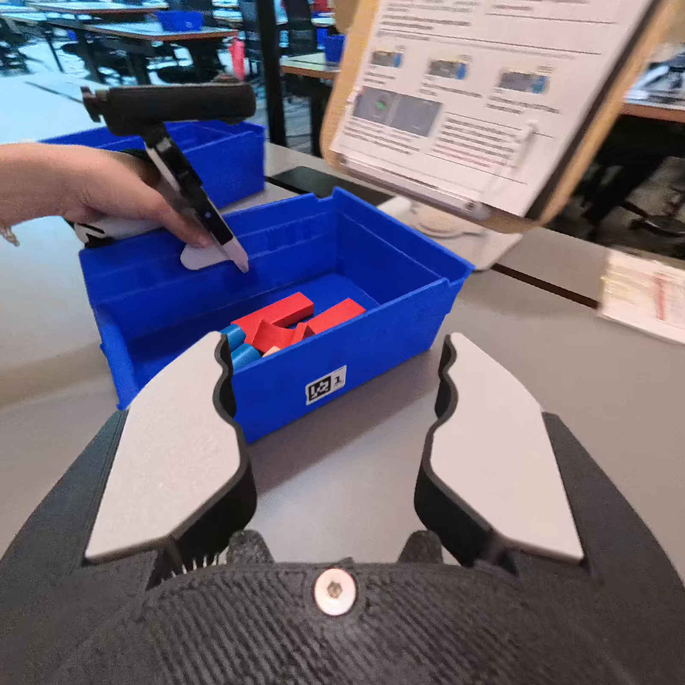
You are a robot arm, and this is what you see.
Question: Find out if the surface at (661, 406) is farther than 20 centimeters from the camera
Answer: Yes

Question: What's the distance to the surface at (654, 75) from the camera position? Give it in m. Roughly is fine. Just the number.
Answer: 1.30

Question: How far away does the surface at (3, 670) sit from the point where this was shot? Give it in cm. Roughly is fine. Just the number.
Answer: 4

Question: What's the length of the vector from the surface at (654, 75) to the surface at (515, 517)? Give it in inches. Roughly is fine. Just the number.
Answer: 76

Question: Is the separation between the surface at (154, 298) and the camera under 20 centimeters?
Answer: No

